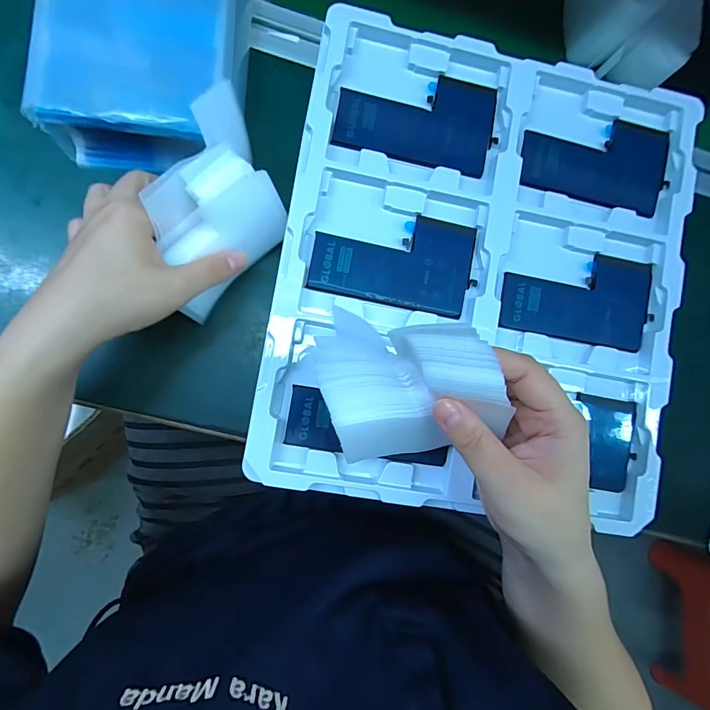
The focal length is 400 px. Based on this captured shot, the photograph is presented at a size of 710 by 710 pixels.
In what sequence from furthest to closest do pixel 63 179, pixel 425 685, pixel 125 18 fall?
pixel 63 179
pixel 125 18
pixel 425 685

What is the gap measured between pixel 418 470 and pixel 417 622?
0.086m

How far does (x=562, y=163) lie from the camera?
289 millimetres

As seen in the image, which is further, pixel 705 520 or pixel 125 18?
pixel 705 520

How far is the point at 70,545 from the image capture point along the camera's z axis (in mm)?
901

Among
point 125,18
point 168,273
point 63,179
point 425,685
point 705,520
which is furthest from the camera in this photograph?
point 705,520

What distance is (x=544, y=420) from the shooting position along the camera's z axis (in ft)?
0.681

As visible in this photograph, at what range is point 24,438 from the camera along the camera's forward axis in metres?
0.223

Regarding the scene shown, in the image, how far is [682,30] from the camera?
318mm

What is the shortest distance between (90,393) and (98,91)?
0.205 m

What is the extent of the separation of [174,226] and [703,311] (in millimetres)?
470

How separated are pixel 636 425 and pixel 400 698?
233 millimetres

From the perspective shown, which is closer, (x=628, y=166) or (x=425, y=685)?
(x=425, y=685)

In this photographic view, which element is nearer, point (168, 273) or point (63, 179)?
point (168, 273)

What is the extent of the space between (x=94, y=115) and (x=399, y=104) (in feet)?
0.673

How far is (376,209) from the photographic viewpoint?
27.6cm

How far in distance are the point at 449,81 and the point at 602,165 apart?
0.423 feet

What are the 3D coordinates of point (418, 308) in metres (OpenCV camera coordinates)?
(0.043, -0.032, 0.273)

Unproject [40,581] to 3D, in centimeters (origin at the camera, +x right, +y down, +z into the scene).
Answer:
(-68.2, 49.0, 86.6)

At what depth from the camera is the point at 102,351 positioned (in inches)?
11.45

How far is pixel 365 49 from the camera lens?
0.277 meters

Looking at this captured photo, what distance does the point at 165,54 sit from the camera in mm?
275

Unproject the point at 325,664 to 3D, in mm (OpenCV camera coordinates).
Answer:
(-14, 149, 192)
